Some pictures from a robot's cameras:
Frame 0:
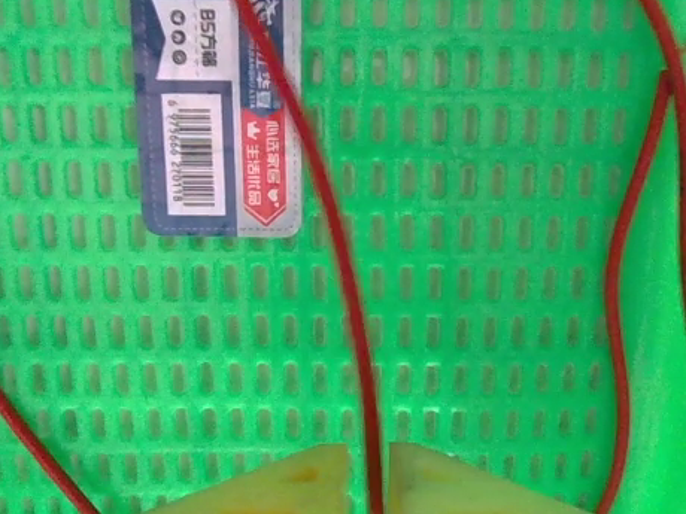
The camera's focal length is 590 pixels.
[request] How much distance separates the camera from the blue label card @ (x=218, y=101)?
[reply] 4.9 inches.
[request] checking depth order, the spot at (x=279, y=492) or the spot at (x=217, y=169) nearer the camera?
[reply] The spot at (x=279, y=492).
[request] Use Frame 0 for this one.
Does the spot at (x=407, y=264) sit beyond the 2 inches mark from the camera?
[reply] Yes.
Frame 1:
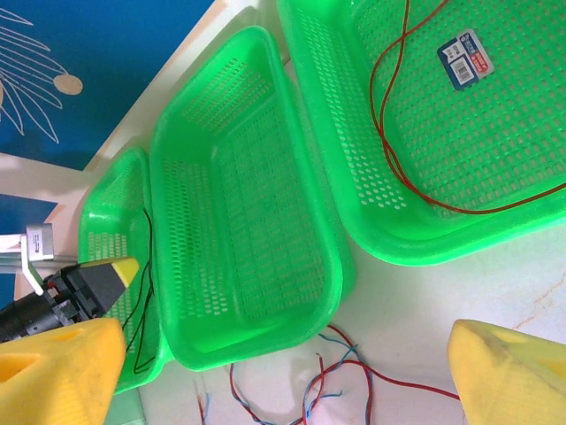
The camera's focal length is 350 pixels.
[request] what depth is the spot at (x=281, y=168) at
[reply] 18.6 inches.
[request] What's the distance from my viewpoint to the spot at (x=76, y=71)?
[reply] 18.1 inches.
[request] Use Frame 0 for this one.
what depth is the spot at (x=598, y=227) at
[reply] 5.1 inches.
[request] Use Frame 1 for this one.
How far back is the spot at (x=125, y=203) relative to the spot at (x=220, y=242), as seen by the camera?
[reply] 7.0 inches.
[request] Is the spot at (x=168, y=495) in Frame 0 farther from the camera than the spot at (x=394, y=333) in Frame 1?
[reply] No.
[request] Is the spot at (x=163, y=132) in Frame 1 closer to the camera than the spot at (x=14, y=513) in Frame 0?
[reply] No.
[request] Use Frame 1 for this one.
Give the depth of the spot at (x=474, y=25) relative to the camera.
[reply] 12.9 inches.
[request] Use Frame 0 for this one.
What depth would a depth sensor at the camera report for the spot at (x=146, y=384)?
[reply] 5.5 inches.
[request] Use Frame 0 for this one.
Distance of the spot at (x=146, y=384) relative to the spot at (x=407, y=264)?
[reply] 2.7 inches.
